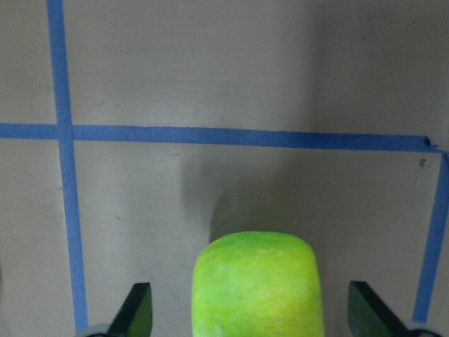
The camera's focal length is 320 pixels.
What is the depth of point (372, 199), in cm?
20.4
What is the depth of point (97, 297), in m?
0.235
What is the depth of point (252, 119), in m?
0.199
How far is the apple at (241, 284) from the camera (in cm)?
16.8
